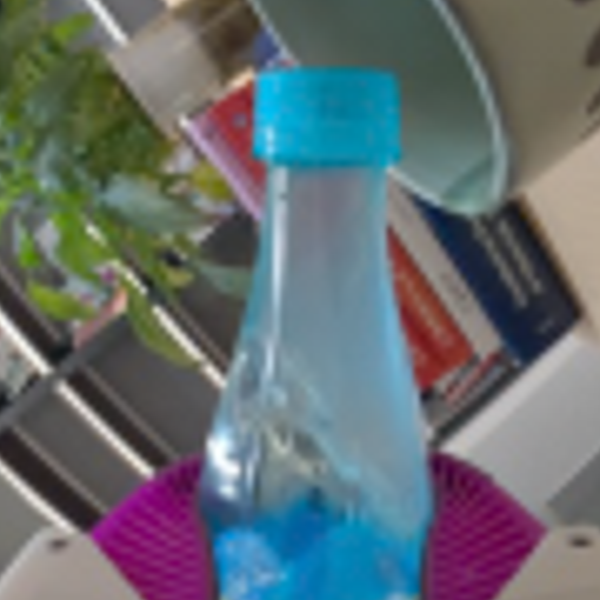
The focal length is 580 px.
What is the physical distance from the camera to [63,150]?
1.238 feet

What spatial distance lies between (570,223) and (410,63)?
16.2cm

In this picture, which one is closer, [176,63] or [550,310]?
[550,310]

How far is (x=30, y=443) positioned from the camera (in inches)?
80.44

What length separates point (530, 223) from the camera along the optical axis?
320 mm

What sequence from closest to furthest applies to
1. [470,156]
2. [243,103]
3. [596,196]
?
[470,156] < [596,196] < [243,103]

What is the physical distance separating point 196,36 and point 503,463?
201.1cm

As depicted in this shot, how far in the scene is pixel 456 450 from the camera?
6.624 ft

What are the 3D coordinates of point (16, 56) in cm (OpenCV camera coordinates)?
(-22.1, -18.0, 38.2)

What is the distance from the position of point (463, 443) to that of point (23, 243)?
1.81m

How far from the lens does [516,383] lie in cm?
209.2

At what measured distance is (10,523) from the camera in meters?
2.13

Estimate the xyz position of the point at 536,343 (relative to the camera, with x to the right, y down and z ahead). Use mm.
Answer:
(146, 30, 341)

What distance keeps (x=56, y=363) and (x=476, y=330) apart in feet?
5.55

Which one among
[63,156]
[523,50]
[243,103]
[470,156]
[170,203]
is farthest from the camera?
[170,203]

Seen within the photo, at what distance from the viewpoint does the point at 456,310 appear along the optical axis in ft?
1.10

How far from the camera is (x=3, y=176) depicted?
1.590 ft

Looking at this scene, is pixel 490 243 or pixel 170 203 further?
pixel 170 203

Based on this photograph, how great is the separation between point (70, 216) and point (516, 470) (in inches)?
81.87

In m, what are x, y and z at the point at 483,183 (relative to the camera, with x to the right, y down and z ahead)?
(0.041, -0.025, 0.123)

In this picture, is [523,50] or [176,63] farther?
[176,63]

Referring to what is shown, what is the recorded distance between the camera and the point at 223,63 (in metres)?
0.50

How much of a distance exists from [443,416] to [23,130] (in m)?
2.08
